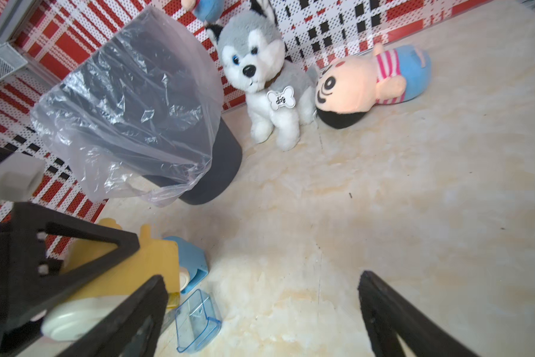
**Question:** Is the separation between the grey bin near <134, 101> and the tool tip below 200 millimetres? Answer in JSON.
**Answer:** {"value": false}

